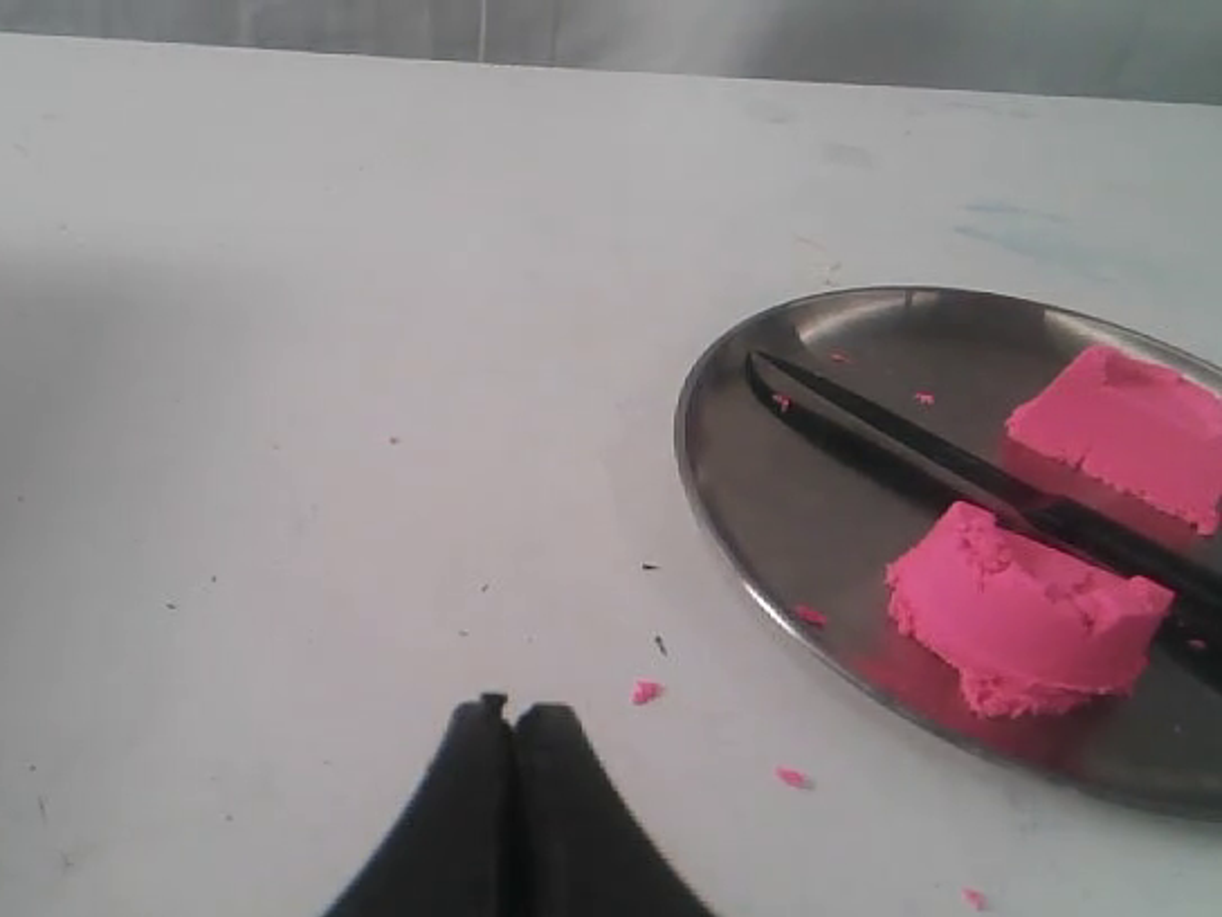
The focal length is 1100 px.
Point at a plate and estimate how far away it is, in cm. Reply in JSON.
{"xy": [809, 529], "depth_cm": 36.9}
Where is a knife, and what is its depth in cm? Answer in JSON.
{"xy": [886, 439], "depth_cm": 41.5}
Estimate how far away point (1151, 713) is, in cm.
32.1
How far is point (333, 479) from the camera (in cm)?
36.6
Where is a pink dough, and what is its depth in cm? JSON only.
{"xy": [1038, 630], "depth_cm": 30.6}
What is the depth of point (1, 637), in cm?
29.9
